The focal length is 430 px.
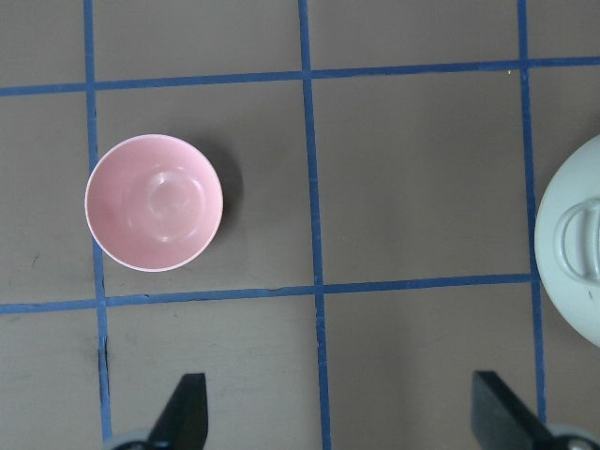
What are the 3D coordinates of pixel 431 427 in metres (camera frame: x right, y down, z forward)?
(0.140, 0.224, 0.476)

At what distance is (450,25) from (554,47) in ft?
0.390

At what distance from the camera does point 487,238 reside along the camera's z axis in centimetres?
47.9

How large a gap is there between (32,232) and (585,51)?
2.123ft

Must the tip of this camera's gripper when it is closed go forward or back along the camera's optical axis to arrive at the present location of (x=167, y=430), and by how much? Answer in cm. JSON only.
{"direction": "back", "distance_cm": 4.9}

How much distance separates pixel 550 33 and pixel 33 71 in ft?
1.896

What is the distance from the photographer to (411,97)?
0.481 metres

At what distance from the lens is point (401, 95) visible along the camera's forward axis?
481 millimetres

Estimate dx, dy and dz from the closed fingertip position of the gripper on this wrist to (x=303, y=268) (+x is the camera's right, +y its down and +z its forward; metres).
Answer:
(-0.013, -0.009, 0.318)

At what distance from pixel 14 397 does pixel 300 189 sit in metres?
0.391

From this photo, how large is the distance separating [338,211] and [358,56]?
0.568 feet

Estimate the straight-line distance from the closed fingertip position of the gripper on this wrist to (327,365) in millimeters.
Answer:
331

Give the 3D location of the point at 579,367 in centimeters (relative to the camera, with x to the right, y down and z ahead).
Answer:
(30.5, 15.9, 47.7)

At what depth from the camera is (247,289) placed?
0.478m

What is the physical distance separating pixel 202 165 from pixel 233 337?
19.0 cm

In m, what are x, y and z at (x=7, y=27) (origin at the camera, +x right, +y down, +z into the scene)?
(-0.330, -0.219, 0.480)

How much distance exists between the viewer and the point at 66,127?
1.571 feet

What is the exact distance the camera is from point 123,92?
48.0 cm

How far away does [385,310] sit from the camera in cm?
47.8

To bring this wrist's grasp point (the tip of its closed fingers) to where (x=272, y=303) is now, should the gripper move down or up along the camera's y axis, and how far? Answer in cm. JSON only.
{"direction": "down", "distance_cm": 2.9}

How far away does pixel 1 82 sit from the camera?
1.572 feet

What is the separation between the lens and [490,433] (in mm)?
131
